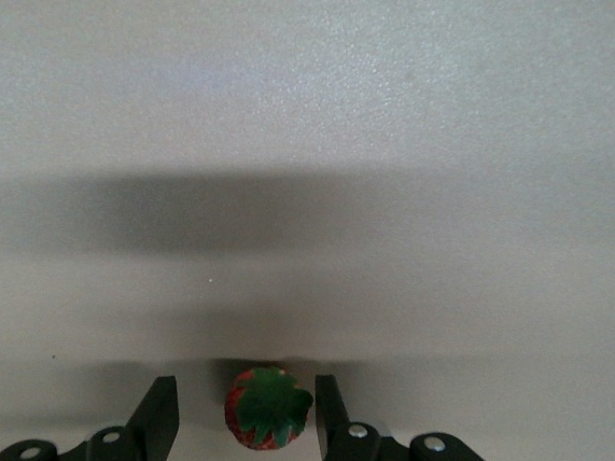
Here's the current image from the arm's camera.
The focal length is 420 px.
I'm wondering whether the red strawberry is less wide than 0.01m. Answer yes or no.
Answer: no
